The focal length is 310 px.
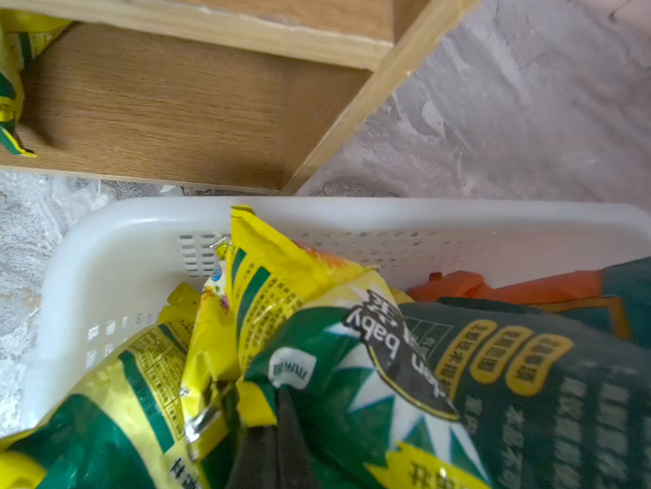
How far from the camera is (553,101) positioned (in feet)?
1.237

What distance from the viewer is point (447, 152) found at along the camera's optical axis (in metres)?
0.320

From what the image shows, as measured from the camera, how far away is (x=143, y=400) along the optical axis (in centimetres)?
11.2

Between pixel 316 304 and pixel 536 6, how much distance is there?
0.473 metres

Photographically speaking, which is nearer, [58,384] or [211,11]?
[211,11]

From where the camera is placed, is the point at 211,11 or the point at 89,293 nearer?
the point at 211,11

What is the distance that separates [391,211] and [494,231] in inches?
2.57

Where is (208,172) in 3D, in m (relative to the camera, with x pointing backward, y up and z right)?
(-0.222, 0.051, -0.089)

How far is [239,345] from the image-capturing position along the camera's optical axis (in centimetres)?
10.0

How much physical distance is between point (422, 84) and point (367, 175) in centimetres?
11.1

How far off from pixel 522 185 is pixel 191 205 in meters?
0.336

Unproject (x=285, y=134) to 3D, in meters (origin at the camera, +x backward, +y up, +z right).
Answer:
(-0.235, 0.080, -0.032)

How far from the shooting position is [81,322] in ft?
0.374

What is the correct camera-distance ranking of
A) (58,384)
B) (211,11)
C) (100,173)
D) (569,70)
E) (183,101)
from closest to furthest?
(211,11), (58,384), (100,173), (183,101), (569,70)

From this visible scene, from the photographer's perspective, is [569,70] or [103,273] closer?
[103,273]

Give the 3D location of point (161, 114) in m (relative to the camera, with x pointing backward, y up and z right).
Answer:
(-0.213, 0.091, -0.123)

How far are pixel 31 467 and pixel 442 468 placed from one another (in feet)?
0.376

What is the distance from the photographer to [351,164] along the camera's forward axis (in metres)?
0.283

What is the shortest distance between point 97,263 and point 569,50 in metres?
0.514

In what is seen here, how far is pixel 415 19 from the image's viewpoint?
0.090m

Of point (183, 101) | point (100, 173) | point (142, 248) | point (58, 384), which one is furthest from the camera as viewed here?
point (183, 101)

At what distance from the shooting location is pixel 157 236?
0.133 meters

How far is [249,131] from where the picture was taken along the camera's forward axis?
0.776 ft
